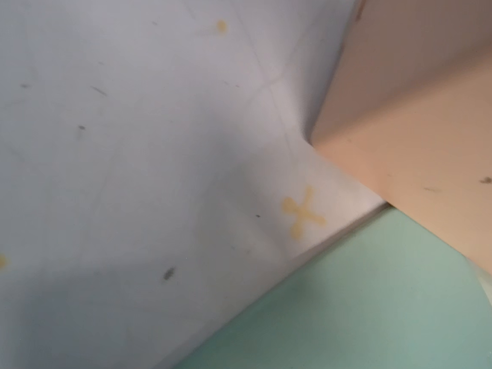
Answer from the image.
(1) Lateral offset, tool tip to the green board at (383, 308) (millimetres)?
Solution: right: 63
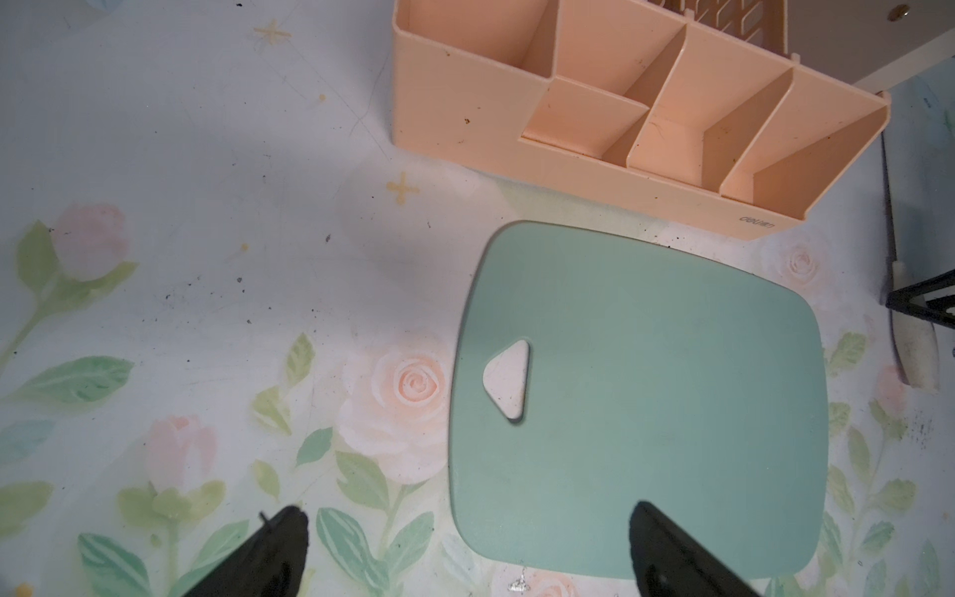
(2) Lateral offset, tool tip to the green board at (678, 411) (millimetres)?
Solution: right: 171
